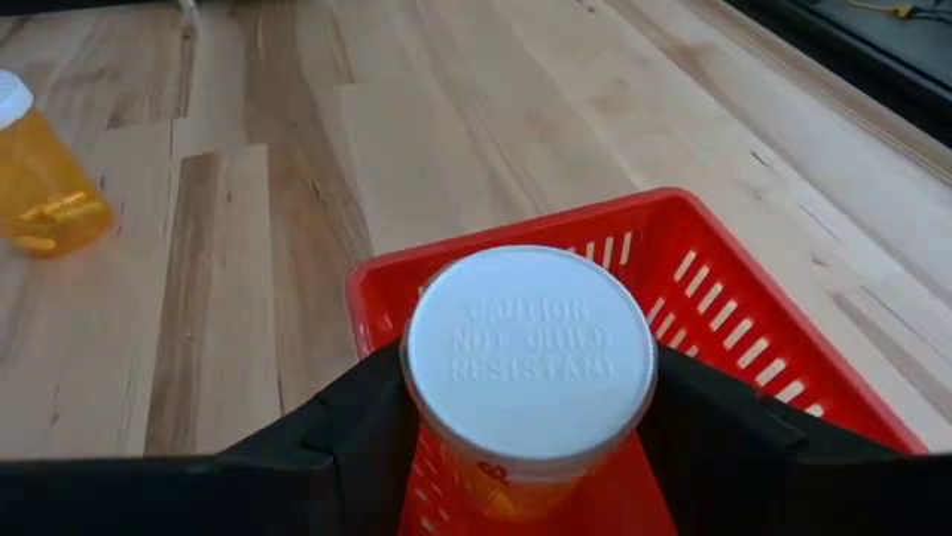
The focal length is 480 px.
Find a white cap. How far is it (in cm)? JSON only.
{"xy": [530, 356], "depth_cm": 8.8}
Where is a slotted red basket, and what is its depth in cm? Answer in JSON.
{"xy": [722, 313], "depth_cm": 14.5}
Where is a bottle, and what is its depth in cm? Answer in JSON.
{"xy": [54, 209], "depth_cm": 20.3}
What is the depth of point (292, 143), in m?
0.27
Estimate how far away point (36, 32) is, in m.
0.35
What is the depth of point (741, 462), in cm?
6.6
